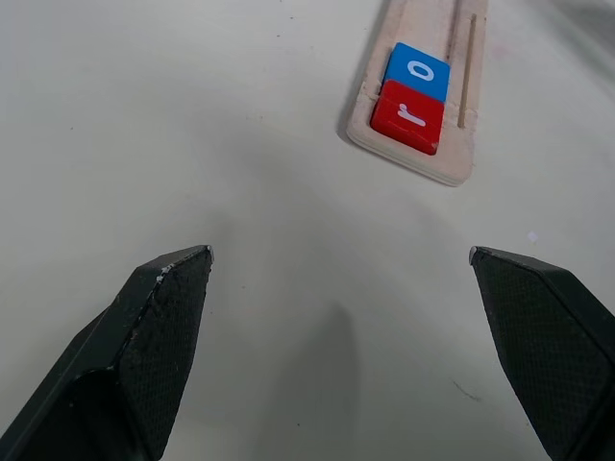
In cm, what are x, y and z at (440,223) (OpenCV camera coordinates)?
(5.4, -0.4, 15.3)

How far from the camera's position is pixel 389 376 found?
117 mm

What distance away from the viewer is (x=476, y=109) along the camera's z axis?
0.619 feet

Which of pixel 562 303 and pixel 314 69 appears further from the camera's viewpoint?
pixel 314 69

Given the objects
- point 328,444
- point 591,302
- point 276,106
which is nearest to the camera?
point 591,302

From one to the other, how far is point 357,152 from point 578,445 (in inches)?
4.69

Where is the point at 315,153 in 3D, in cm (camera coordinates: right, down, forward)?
(0.3, -3.1, 15.0)

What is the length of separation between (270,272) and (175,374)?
5.1 cm

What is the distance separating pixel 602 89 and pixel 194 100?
0.25 m

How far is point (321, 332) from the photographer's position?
11.8cm

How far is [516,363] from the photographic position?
0.262 feet

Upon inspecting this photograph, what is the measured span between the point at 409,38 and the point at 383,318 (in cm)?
15.6

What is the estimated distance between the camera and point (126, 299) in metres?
0.07

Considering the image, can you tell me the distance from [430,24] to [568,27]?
116mm

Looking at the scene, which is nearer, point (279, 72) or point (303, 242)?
point (303, 242)

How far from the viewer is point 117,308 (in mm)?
65

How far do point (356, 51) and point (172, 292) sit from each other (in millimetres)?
156

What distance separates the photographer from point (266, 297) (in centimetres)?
11.8

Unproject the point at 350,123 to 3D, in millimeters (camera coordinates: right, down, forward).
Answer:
(18, -46, 161)

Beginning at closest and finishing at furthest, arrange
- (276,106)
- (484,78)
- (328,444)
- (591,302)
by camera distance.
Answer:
(591,302)
(328,444)
(276,106)
(484,78)

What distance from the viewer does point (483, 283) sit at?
0.10 meters

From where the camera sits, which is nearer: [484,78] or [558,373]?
[558,373]

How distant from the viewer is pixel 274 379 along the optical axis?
0.11m
